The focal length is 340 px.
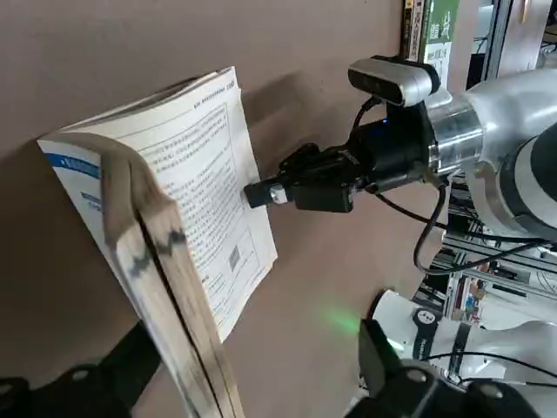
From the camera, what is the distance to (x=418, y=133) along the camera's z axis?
0.32 metres

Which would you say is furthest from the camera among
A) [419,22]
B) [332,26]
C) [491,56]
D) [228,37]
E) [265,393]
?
[491,56]

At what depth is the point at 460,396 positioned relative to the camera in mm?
95

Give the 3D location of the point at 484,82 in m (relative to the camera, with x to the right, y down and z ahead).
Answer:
(0.216, -0.139, 0.354)

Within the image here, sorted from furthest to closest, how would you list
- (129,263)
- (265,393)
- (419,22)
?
(419,22) > (265,393) > (129,263)

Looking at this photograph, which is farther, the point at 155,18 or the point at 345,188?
the point at 345,188

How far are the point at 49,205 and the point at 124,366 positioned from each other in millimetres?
156

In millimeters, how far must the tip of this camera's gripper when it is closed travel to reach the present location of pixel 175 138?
153

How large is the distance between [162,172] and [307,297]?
0.36 metres

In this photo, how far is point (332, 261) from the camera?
0.58 meters

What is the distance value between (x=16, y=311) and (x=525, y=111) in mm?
453

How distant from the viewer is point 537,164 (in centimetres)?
28.9

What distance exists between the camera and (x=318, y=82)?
0.43m

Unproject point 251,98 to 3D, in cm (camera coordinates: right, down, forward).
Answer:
(-2.8, -11.5, 33.8)

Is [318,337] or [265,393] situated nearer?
[265,393]

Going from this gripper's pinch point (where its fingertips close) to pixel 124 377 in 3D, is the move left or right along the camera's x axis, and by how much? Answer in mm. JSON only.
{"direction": "left", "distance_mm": 43}

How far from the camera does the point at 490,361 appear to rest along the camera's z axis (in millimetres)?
669

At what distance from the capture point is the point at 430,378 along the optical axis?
95mm

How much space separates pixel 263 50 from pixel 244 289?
0.25 metres

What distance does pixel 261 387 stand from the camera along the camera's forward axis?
485mm

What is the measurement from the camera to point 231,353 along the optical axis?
0.41 meters

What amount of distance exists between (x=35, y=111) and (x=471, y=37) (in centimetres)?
110.4

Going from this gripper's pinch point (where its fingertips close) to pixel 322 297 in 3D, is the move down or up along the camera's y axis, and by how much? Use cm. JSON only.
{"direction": "down", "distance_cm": 9.4}

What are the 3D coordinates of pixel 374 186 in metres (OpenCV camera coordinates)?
(0.093, -0.027, 0.333)

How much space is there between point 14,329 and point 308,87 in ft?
1.20

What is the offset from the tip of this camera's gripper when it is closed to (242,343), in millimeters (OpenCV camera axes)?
(-39, 111, 264)

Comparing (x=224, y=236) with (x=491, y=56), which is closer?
(x=224, y=236)
